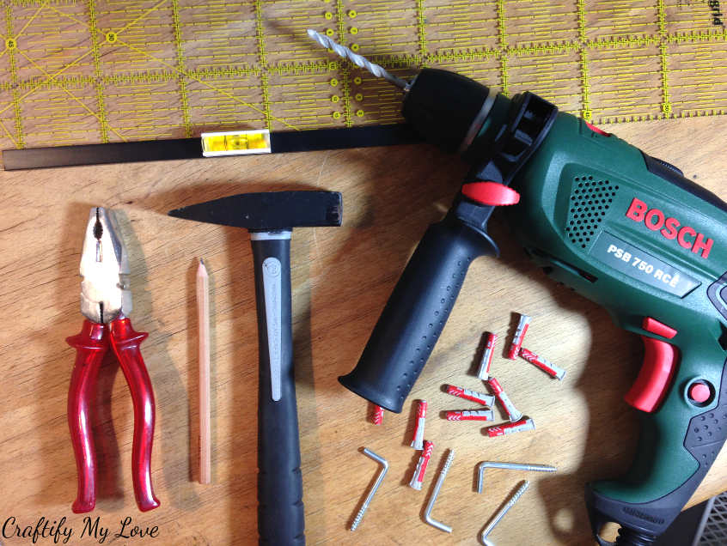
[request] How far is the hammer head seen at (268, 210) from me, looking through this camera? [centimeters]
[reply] 38.6 cm
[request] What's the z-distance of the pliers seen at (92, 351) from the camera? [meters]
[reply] 0.388 m
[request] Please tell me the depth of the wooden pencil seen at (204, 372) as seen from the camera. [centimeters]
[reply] 40.7 cm
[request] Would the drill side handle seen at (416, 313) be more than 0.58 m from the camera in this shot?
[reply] no
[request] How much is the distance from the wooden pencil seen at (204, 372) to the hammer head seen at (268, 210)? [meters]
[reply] 0.107 m
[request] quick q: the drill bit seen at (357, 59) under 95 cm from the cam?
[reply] yes
